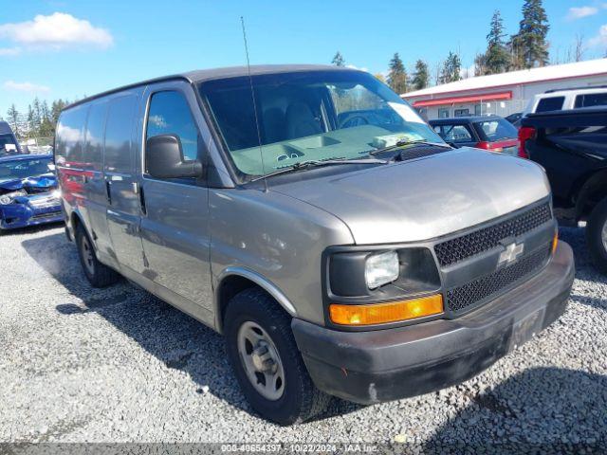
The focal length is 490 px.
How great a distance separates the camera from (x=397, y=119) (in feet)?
12.2

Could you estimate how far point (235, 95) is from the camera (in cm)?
327

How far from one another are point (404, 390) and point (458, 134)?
874cm

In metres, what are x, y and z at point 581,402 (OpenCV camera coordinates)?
(1.62, 1.02, 2.88)

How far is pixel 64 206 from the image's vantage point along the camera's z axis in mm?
6363

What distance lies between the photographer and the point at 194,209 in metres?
3.16

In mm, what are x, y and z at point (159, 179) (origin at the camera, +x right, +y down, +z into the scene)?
(-1036, -345, 3570)

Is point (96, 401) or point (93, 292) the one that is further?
point (93, 292)

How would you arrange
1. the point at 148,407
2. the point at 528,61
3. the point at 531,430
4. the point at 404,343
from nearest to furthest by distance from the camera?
the point at 404,343 < the point at 531,430 < the point at 148,407 < the point at 528,61

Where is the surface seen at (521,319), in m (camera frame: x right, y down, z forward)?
(1.14, 0.48, 2.59)

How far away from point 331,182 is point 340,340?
88 centimetres

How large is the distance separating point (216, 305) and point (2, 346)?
2.70 metres

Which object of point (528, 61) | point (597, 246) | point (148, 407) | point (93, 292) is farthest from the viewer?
point (528, 61)

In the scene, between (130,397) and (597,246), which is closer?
(130,397)

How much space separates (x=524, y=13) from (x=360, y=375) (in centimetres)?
8312

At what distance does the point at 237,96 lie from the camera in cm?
327

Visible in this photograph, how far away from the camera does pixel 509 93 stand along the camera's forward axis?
34.7 metres

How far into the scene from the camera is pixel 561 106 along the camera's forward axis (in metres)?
11.2

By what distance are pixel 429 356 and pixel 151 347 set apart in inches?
108

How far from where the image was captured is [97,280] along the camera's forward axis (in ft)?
19.3

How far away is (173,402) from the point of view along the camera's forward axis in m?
3.35

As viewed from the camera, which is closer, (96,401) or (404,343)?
(404,343)

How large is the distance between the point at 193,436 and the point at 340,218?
167 cm
